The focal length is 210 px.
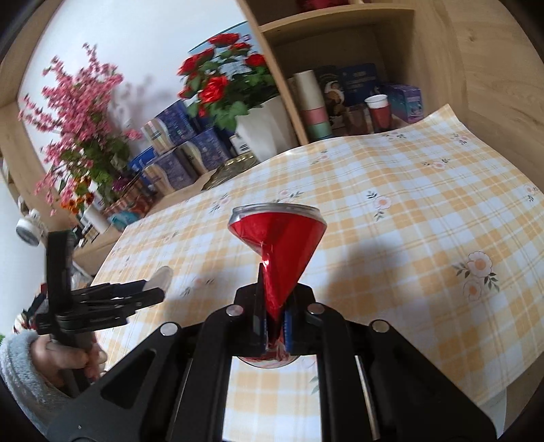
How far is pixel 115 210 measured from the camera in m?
0.726

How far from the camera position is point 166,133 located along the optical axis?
0.706 metres

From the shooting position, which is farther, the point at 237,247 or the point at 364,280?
the point at 237,247

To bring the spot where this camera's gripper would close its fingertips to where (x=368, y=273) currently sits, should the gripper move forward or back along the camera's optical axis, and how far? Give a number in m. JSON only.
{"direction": "forward", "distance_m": 0.090}

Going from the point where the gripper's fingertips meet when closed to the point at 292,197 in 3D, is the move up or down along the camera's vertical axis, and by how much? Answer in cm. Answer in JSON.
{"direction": "up", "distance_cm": 7.6}

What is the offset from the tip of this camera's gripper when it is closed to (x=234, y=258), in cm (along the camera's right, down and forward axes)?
(-6.2, 2.8, 20.0)

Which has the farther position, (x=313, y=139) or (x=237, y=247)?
(x=313, y=139)

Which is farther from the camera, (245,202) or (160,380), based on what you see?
(245,202)

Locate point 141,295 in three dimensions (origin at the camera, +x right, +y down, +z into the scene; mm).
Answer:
(-148, 88, 192)

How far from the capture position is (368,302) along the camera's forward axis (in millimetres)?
194

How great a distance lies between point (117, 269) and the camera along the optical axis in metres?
0.477

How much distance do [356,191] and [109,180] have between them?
119.2 cm

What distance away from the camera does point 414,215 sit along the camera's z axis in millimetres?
247

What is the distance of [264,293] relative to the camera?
0.087 meters

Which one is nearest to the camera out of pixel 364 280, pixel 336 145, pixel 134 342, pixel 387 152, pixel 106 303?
pixel 106 303

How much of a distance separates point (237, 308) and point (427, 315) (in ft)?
0.636

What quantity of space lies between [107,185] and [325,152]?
3.741 ft

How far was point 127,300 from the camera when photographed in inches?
6.80

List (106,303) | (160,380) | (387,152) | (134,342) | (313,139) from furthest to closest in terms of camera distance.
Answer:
1. (313,139)
2. (387,152)
3. (134,342)
4. (106,303)
5. (160,380)

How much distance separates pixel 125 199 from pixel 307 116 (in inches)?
30.03

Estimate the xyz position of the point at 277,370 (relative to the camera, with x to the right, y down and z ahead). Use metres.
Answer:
(0.005, 0.156, 0.172)

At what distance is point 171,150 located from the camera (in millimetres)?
749

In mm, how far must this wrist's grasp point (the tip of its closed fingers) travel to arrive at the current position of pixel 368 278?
141

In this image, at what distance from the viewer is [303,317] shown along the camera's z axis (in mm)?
76

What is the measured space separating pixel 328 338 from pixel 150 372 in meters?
0.061

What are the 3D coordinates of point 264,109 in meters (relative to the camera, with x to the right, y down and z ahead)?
(-0.020, -0.273, 0.477)

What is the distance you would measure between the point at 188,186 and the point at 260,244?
2.663 feet
